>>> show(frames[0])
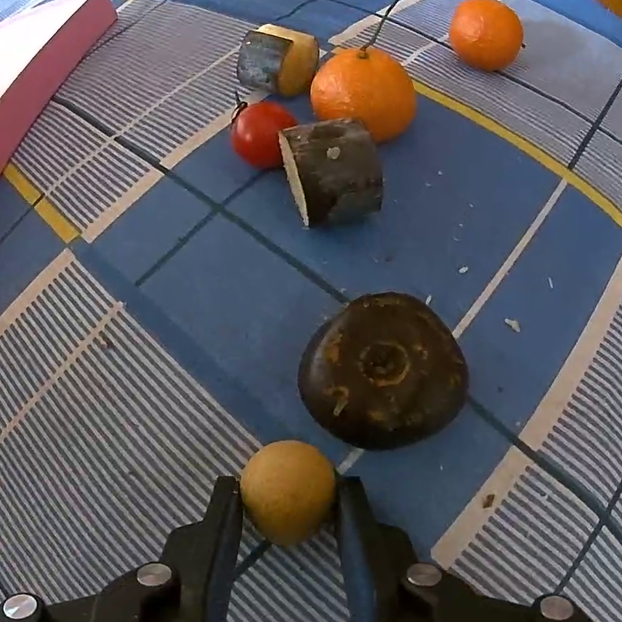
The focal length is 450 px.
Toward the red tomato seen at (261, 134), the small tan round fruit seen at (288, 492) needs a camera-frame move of 0.009 m to the left, 0.113 m up and 0.039 m forward.
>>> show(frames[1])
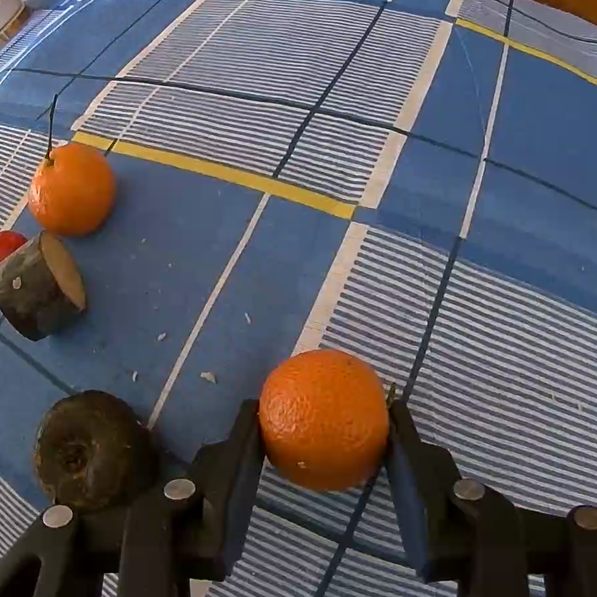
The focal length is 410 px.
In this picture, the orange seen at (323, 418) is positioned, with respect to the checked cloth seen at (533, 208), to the left.
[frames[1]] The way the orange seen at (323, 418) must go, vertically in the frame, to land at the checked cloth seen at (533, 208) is up.
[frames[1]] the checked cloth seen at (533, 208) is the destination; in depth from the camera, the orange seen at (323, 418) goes farther
